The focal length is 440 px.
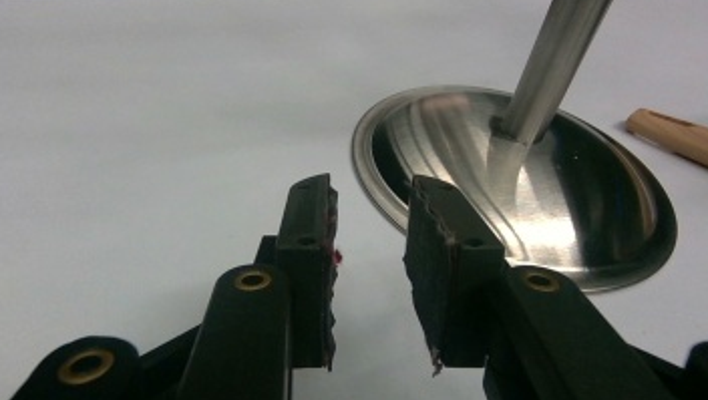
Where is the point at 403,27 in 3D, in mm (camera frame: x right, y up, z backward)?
(37, 132, -335)

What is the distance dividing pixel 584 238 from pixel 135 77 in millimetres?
236

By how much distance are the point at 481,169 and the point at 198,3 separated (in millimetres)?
251

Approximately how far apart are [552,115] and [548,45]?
0.104ft

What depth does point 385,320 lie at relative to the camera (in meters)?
0.143

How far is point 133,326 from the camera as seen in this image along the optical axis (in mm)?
129

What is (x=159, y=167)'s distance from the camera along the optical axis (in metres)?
0.184

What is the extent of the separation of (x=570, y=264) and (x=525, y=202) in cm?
3.3

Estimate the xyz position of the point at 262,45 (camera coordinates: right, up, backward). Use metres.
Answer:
(-0.060, 0.102, -0.283)

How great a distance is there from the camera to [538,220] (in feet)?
0.604

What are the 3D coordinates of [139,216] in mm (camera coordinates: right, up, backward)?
(-82, -6, -163)

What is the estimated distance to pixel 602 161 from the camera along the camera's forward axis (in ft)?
0.716

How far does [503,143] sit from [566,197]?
0.119 feet

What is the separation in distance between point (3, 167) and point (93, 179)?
0.126 feet

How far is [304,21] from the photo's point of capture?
31.9 centimetres

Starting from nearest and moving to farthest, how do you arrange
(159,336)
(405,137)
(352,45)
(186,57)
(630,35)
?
(159,336) → (405,137) → (186,57) → (352,45) → (630,35)

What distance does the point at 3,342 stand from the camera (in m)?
0.120

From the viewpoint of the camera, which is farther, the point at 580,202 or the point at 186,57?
the point at 186,57

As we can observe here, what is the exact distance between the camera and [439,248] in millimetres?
81

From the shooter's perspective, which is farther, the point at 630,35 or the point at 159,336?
the point at 630,35

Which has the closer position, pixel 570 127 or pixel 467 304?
pixel 467 304

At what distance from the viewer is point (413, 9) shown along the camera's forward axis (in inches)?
14.45

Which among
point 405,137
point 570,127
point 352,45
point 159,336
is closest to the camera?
point 159,336
